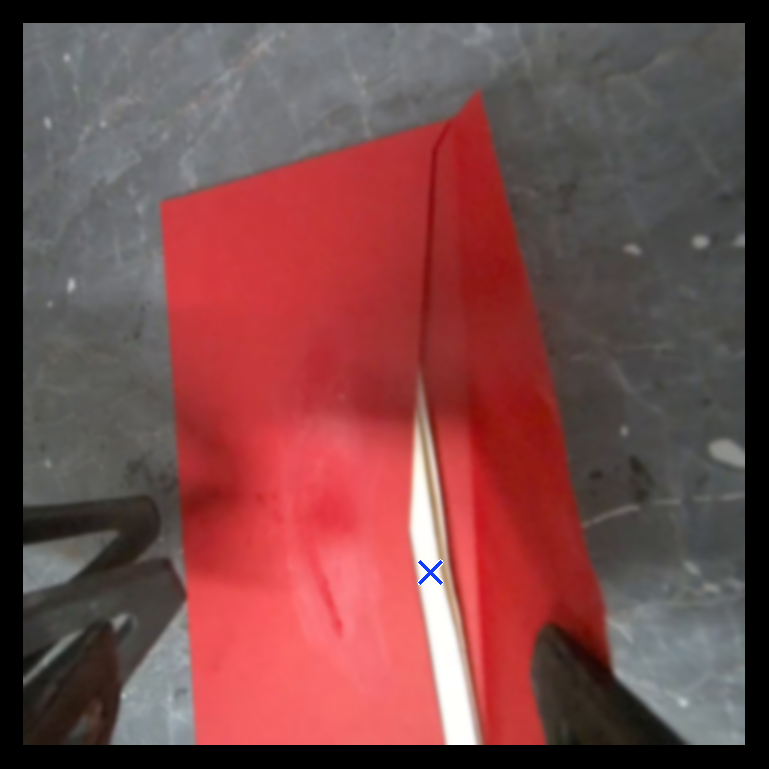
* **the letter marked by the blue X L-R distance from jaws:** right: 3.2 cm
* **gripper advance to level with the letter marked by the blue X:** 3.7 cm
